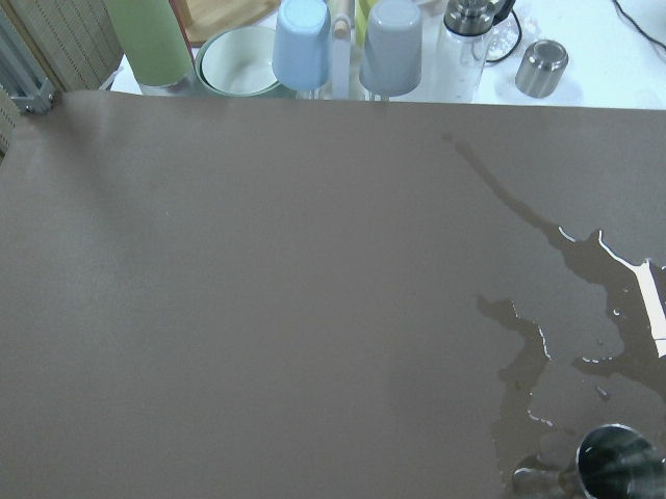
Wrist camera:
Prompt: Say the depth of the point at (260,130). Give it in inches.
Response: I'd estimate 20.4 inches.

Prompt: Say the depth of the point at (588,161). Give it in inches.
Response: I'd estimate 19.3 inches.

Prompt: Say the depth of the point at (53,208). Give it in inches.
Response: I'd estimate 18.7 inches.

